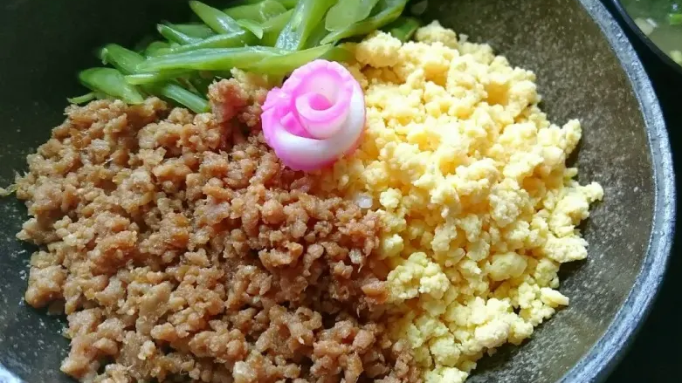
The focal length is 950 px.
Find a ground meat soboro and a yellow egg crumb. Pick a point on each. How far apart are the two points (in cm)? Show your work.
Ground meat soboro: pixel (213, 276), depth ≈ 26.1 cm
Yellow egg crumb: pixel (463, 197), depth ≈ 26.9 cm
Difference across the image ≈ 7.2 cm
Depth difference = 26.9 - 26.1 = 0.8 cm
Straight-line distance = √(difference across the image² + depth difference²) = √(7.2² + 0.8²) = 7.2 cm
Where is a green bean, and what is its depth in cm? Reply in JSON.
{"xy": [236, 59], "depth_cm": 28.6}
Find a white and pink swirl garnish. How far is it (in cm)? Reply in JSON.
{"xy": [314, 116], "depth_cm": 26.3}
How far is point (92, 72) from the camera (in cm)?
29.7
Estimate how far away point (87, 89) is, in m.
0.30
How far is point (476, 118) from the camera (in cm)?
28.6
